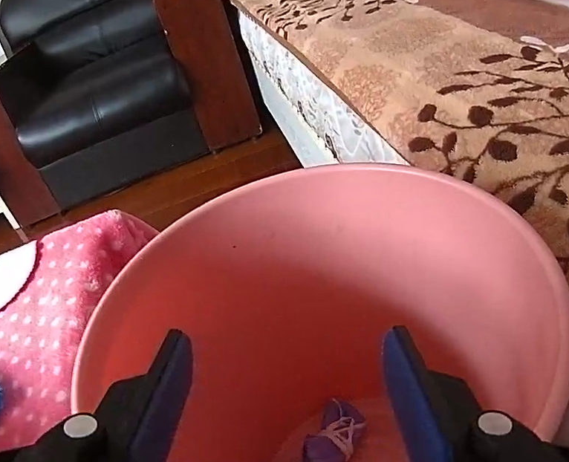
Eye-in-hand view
- front-most of the pink bucket @ column 486, row 239, the bed @ column 517, row 75: The pink bucket.
- the surface at column 1, row 243 z-depth: 142.3 cm.
- farther target (the surface at column 275, row 280, the surface at column 494, row 283): The surface at column 275, row 280.
- the surface at column 492, row 73 z distance from camera: 34.9 cm.
